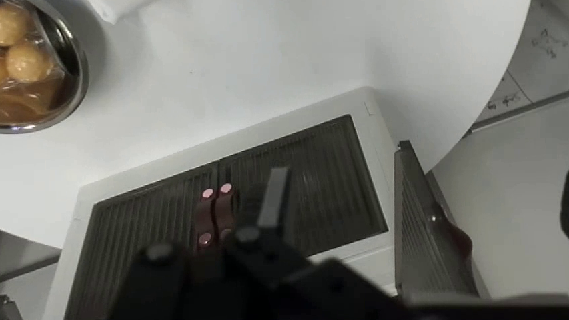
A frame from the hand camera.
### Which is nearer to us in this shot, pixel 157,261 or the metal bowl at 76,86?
pixel 157,261

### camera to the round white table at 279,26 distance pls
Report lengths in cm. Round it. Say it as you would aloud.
sixty-eight centimetres

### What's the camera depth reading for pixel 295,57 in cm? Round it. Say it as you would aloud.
seventy-two centimetres

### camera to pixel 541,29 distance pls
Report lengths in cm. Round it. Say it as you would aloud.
one hundred three centimetres

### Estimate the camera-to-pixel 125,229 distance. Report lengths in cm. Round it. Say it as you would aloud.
sixty-eight centimetres

